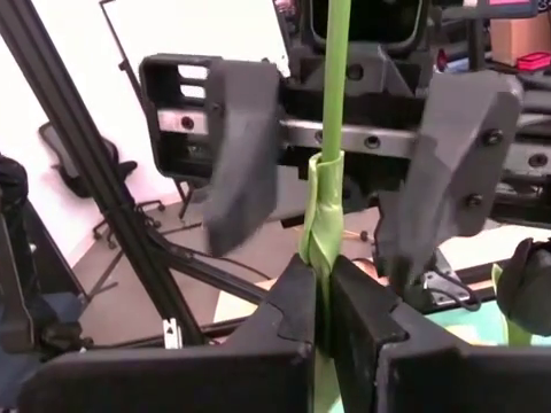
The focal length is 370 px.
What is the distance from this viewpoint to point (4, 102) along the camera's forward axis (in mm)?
2729

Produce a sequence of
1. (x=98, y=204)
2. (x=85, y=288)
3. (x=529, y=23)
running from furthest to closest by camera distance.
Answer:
(x=85, y=288)
(x=529, y=23)
(x=98, y=204)

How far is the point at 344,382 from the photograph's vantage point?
0.265ft

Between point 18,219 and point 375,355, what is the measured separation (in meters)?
0.75

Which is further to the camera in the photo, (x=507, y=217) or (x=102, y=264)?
(x=102, y=264)

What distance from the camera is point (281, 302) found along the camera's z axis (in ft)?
0.24

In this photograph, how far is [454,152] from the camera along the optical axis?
11.2 cm

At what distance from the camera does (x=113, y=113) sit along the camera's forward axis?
3.44 metres

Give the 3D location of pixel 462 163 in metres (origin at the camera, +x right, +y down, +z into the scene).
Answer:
(0.059, -0.014, 0.116)

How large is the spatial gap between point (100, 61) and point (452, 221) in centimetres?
368.2

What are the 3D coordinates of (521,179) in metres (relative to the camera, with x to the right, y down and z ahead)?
(0.096, -0.010, 0.140)

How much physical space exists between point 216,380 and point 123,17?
352.7cm

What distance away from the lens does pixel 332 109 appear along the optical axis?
90 millimetres

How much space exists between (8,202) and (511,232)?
0.88 metres

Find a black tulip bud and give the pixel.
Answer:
[540, 281]

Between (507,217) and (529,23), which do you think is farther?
(529,23)

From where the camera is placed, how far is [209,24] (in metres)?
2.95

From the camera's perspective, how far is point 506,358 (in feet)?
0.11
